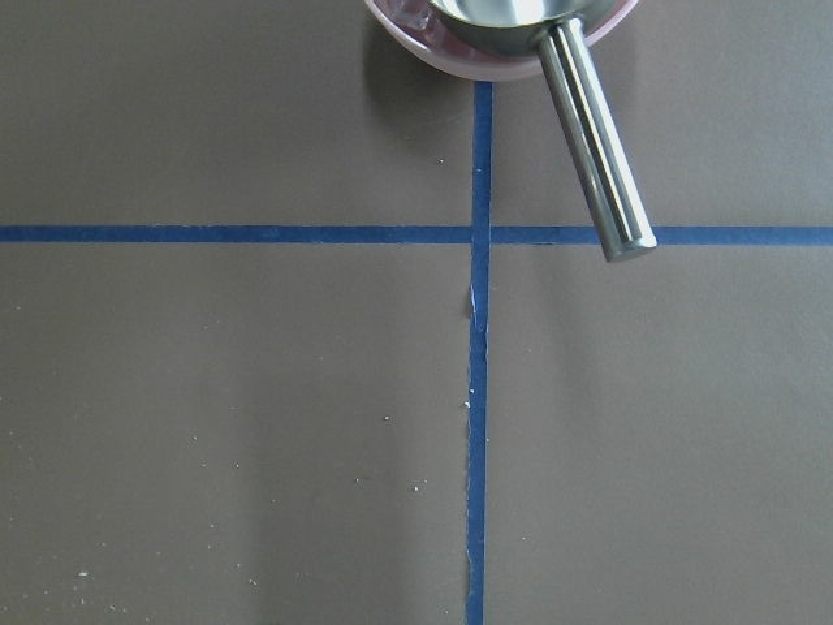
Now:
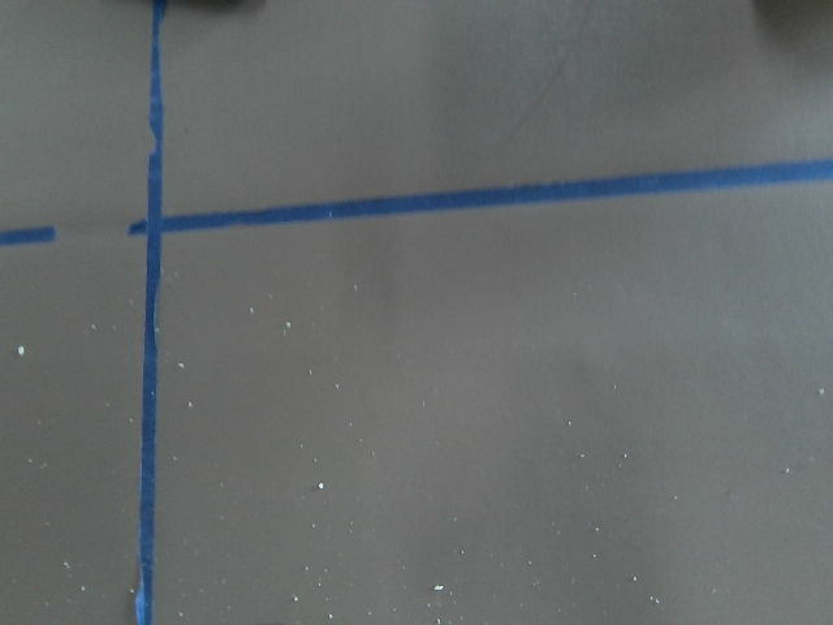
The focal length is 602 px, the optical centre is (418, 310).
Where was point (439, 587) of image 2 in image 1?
[83, 573]
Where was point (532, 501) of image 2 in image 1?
[162, 501]
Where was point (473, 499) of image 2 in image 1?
[113, 499]
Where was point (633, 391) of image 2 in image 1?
[246, 411]
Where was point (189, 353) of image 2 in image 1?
out of view
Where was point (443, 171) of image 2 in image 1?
[98, 207]
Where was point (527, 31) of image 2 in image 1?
[178, 85]
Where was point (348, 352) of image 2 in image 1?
[9, 366]
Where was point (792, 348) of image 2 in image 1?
[368, 381]
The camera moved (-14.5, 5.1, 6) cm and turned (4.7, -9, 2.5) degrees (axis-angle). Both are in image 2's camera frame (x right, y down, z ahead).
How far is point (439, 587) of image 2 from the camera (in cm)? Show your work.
Same point in image 1: (83, 573)
Lens distortion: small
Corrected for the turn = (83, 573) rotated by (-4.7, 9, -2.5) degrees = (200, 625)
Shift in x = 200 − 439 = -239 px
Pixels from centre = 200 − 418 = -218 px
Depth = (focal length × move right − pixels from centre × move ahead) ÷ shift = (602 × (-14.5) − (-218) × 6) ÷ (-239) = (-8729 − (-1308)) ÷ (-239) = -7421 ÷ (-239) = 31.1 cm
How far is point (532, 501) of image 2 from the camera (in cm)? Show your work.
Same point in image 1: (162, 501)
Lens distortion: small
Corrected for the turn = (162, 501) rotated by (-4.7, 9, -2.5) degrees = (271, 554)
Shift in x = 271 − 532 = -261 px
Pixels from centre = 271 − 418 = -147 px
Depth = (focal length × move right − pixels from centre × move ahead) ÷ shift = (602 × (-14.5) − (-147) × 6) ÷ (-261) = (-8729 − (-882)) ÷ (-261) = -7847 ÷ (-261) = 30.1 cm
